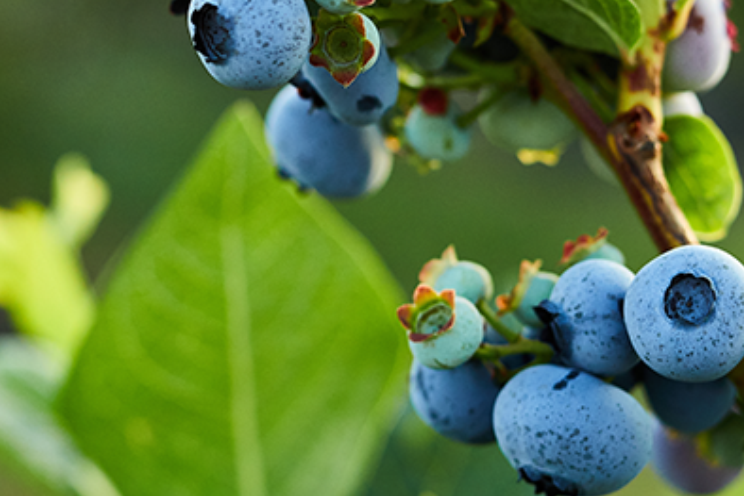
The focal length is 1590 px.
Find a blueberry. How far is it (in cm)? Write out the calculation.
Position in the image: (571, 432)
Edge pixels: (495, 402), (646, 461)
Size in the image = √((646 - 495)² + (461 - 402)²) = 162 px
Actual size ≈ 1.7 cm
Depth = focal length × actual size / size in the image = 1590 × 1.7 / 162 = 16.7 cm
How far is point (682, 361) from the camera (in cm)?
16.1
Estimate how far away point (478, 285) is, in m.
0.179
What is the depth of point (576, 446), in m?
0.169
